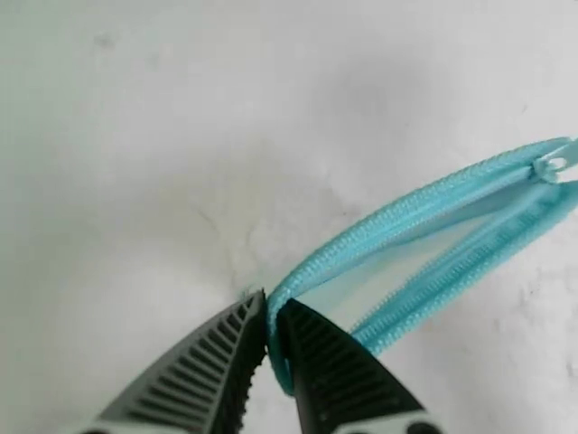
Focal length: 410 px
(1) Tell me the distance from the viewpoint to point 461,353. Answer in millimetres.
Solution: 302 millimetres.
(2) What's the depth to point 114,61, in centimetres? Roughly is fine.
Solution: 37 centimetres.
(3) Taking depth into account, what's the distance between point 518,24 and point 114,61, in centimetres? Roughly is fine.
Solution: 38 centimetres.
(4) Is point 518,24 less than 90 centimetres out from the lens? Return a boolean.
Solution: True
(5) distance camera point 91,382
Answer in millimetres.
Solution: 295 millimetres.
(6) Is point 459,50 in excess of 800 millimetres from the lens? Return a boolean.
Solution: False
